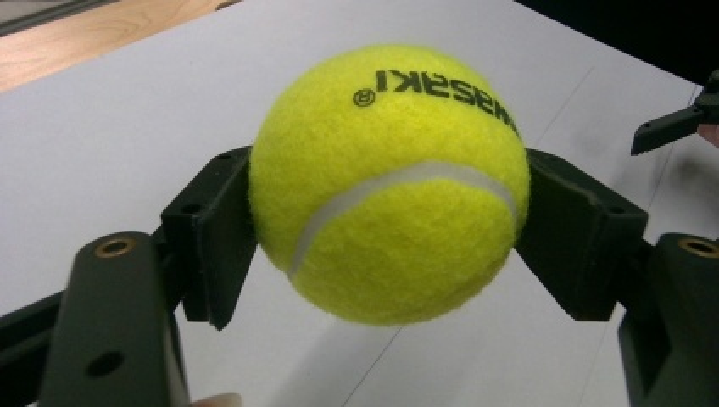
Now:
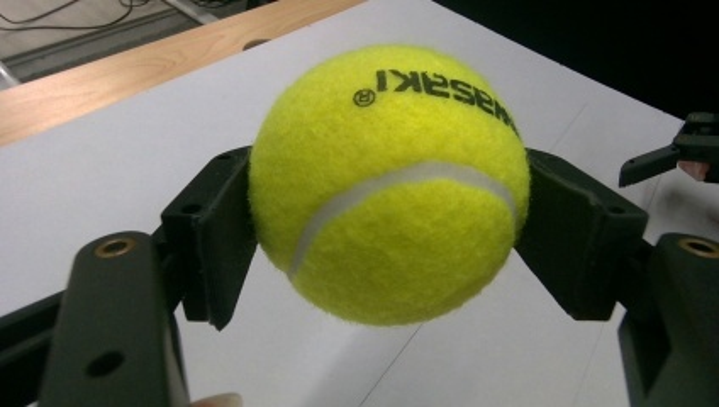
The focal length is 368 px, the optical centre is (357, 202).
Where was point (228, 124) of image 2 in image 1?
[196, 93]
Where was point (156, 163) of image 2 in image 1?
[113, 138]
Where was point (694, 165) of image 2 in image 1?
[716, 129]
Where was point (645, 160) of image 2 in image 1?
[662, 123]
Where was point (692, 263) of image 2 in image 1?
on the gripper
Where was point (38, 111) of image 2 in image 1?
out of view
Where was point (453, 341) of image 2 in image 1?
[450, 332]
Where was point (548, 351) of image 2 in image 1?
[555, 340]
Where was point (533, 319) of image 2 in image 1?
[538, 305]
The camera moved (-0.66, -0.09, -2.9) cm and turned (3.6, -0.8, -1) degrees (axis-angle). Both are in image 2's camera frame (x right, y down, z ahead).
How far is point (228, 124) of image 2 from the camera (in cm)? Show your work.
In image 1: (196, 93)
Lens distortion: small
With the camera's turn undone = (196, 93) rotated by (-3.6, 0.8, 1) degrees = (206, 116)
Parallax in x = 206 - 228 = -22 px
Pixels from centre = 206 - 357 = -151 px
Depth = (focal length * move right - pixels from centre * move ahead) / parallax = (368 * (-0.66) - (-151) * (-2.9)) / (-22) = (-242.88 - 437.9) / (-22) = -680.78 / (-22) = 30.9 cm
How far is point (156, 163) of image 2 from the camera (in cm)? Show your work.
In image 1: (113, 138)
Lens distortion: small
With the camera's turn undone = (113, 138) rotated by (-3.6, 0.8, 1) degrees = (123, 158)
Parallax in x = 123 - 156 = -33 px
Pixels from centre = 123 - 357 = -234 px
Depth = (focal length * move right - pixels from centre * move ahead) / parallax = (368 * (-0.66) - (-234) * (-2.9)) / (-33) = (-242.88 - 678.6) / (-33) = -921.48 / (-33) = 27.9 cm
